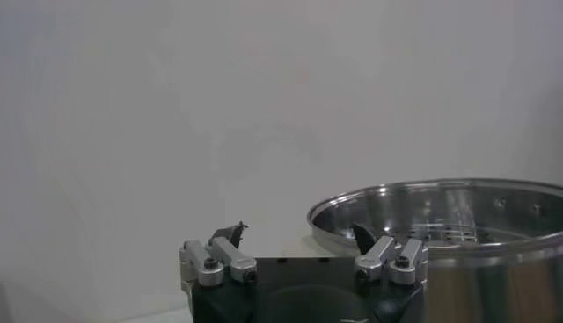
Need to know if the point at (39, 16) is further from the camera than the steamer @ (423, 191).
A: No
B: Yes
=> B: Yes
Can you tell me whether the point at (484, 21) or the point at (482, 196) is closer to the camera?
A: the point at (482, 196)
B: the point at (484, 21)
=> A: the point at (482, 196)
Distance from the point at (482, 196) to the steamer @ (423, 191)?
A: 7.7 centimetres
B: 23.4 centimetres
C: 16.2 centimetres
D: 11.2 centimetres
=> A: 7.7 centimetres
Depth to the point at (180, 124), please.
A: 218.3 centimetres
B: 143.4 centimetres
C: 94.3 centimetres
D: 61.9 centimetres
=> D: 61.9 centimetres
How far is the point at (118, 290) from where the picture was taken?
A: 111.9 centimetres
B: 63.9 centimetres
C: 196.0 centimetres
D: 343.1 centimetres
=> B: 63.9 centimetres
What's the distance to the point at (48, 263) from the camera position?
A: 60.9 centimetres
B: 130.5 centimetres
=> A: 60.9 centimetres
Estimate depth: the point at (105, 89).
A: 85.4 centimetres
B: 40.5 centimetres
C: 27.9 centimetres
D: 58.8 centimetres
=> D: 58.8 centimetres
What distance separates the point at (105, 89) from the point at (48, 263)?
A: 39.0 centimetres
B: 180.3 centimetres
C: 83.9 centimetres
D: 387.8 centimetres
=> A: 39.0 centimetres
